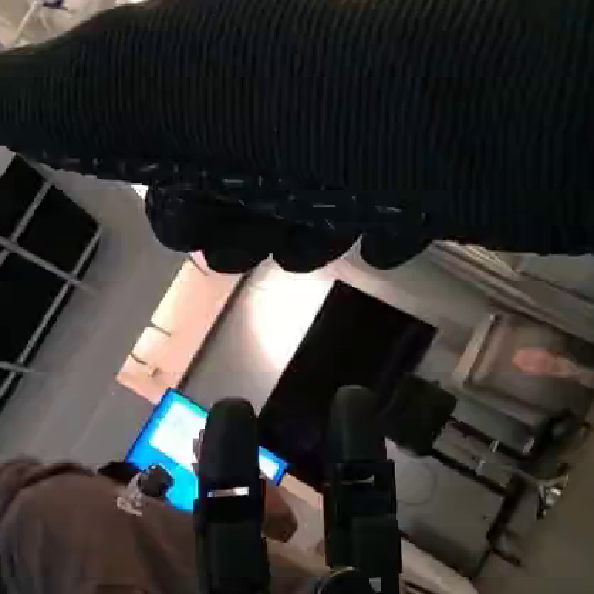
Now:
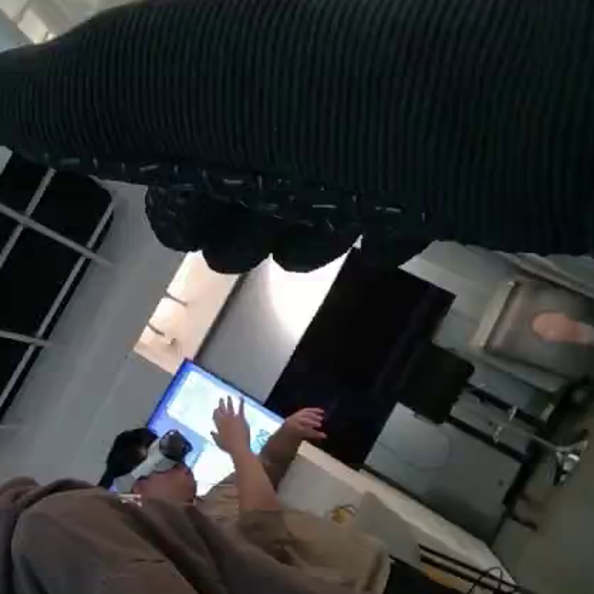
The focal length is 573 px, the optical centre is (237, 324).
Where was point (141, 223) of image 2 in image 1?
[130, 247]
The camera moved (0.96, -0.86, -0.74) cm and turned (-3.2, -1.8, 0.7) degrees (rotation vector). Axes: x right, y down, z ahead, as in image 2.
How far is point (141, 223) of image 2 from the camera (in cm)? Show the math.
Same point in image 1: (130, 247)
Lens distortion: small
With the camera's turn undone = (130, 247) rotated by (3.2, 1.8, -0.7) degrees = (147, 216)
Shift in y = 216 - 223 = -7 px, too small to triangulate
Estimated depth ≈ 155.2 cm
